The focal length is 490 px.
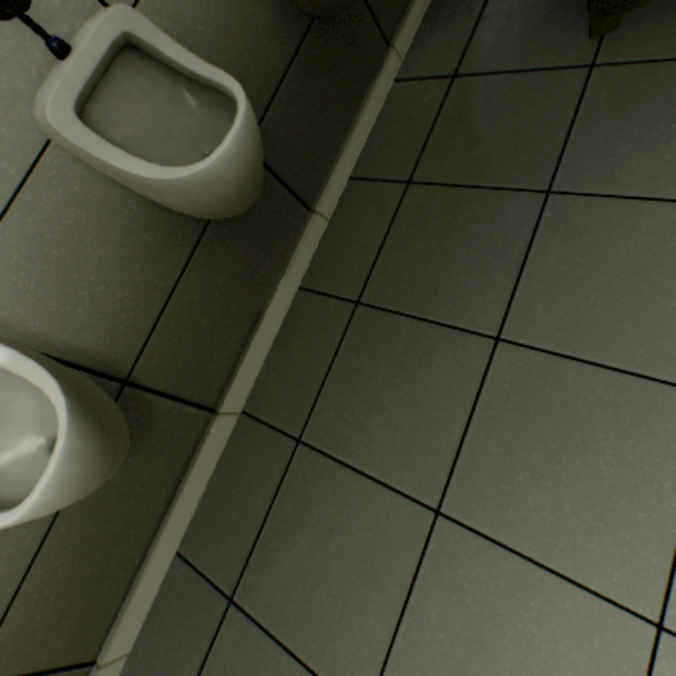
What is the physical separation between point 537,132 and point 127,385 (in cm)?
152

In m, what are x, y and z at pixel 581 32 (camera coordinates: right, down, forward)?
(0.86, -1.08, 1.62)

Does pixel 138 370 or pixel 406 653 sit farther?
pixel 138 370

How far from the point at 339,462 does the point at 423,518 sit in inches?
11.9

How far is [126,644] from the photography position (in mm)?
1678

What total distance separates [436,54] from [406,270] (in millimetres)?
1010

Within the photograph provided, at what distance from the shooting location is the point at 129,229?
1.30 meters

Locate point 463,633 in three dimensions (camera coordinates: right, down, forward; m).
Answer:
(0.30, 0.69, 1.24)

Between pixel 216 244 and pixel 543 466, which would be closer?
pixel 543 466

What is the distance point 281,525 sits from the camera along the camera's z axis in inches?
62.1

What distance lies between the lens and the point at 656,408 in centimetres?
119

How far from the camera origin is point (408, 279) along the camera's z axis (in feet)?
5.38

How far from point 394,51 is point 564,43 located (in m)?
0.67

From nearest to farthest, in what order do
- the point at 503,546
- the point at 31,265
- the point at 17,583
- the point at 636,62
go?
1. the point at 31,265
2. the point at 503,546
3. the point at 17,583
4. the point at 636,62

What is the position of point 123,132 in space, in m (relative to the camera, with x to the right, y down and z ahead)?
(-0.54, -0.52, 1.18)

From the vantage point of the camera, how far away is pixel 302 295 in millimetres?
1851

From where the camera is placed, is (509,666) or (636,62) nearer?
(509,666)

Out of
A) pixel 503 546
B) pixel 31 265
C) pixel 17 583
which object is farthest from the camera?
pixel 17 583

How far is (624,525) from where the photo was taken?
3.78 feet

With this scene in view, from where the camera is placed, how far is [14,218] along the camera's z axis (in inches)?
42.7

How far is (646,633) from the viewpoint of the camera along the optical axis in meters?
1.08

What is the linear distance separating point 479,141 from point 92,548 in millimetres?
1795

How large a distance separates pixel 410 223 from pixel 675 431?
982mm
